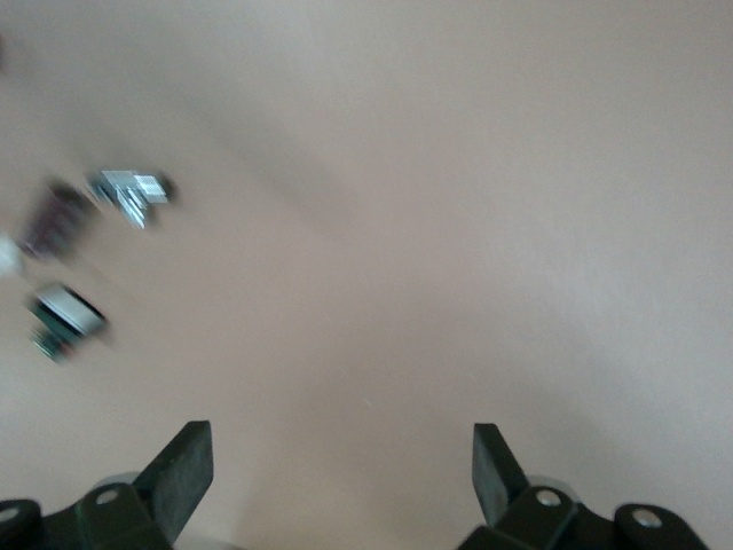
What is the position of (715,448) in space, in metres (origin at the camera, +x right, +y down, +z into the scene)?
(0.304, 0.148, 0.388)

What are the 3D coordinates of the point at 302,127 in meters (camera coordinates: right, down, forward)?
(-0.052, -0.118, 0.343)

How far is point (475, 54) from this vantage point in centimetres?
31.9

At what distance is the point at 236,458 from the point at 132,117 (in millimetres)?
320

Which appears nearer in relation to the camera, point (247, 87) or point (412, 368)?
point (247, 87)

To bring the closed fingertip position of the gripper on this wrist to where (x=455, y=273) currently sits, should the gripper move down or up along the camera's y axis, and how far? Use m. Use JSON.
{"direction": "up", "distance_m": 0.068}

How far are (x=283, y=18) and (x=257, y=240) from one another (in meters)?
0.168

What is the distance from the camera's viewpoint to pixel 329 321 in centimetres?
38.4

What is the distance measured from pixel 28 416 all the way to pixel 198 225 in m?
0.275

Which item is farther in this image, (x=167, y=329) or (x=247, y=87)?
(x=167, y=329)

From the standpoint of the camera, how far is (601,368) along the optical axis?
0.376m

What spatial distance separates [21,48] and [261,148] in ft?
0.659

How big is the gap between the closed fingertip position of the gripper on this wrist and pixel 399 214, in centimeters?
22.5

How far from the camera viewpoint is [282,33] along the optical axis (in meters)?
0.326

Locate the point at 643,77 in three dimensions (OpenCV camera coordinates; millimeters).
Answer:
(195, -145, 314)

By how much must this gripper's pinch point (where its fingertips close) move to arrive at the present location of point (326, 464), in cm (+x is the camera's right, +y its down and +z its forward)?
(-3.1, 11.5, 26.0)

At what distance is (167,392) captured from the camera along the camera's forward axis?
1.365ft

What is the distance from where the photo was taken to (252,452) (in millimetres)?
427

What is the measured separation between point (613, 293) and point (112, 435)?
1.574ft

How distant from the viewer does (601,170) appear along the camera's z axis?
0.333 meters

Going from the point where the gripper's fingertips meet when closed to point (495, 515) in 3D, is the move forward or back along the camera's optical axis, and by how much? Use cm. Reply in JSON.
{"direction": "back", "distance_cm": 4.2}

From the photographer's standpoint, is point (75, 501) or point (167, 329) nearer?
point (167, 329)

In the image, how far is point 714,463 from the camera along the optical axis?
39.1cm

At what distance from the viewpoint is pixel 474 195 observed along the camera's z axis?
34.6cm

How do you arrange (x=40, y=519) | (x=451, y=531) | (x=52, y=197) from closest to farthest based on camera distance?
(x=40, y=519), (x=52, y=197), (x=451, y=531)

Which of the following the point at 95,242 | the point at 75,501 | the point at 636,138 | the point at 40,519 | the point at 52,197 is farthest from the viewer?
the point at 75,501

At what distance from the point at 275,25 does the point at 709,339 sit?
42.3 cm
